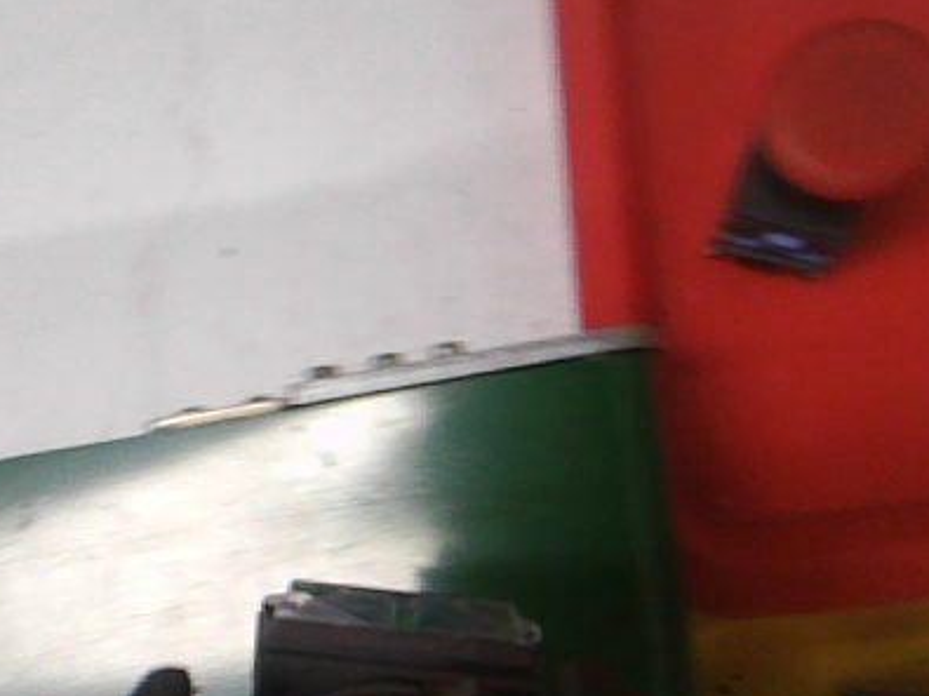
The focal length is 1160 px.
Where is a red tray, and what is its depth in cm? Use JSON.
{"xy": [901, 424], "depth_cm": 30.0}
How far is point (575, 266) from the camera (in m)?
0.29
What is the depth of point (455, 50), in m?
0.33
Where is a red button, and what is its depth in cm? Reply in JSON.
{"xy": [859, 99], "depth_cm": 23.8}
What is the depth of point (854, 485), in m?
0.30
